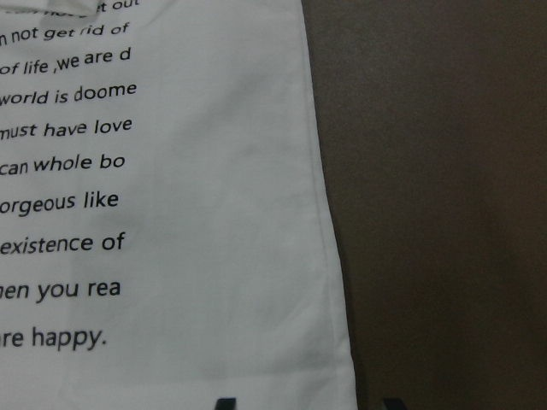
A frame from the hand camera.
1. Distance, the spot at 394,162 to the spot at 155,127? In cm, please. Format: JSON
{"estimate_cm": 13.0}
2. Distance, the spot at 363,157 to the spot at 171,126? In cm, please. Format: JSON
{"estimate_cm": 10.6}
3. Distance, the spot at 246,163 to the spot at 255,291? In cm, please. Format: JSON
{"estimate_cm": 6.6}
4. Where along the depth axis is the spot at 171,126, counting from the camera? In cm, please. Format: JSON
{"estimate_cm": 21.8}
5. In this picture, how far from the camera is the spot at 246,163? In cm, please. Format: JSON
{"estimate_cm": 20.8}
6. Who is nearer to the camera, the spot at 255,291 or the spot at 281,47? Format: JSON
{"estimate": "spot at 255,291"}
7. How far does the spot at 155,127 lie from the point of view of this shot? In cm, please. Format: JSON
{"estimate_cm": 21.9}
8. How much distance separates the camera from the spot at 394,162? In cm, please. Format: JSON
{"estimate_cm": 20.3}
